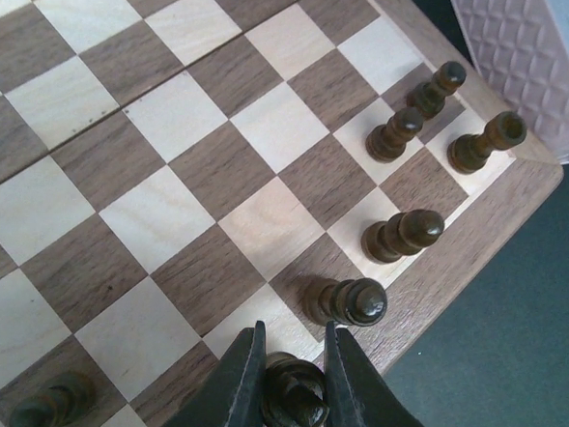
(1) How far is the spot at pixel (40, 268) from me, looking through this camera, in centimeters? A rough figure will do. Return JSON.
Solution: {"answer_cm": 13}
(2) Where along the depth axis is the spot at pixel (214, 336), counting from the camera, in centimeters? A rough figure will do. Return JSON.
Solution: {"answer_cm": 13}
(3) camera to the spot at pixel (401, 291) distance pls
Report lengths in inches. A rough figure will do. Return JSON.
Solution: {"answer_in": 6}
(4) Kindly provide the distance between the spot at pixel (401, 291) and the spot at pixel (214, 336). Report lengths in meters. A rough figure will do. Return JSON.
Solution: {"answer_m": 0.07}
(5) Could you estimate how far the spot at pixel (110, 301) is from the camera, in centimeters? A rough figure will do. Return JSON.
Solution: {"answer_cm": 13}
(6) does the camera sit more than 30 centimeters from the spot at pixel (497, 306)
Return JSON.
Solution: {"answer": false}
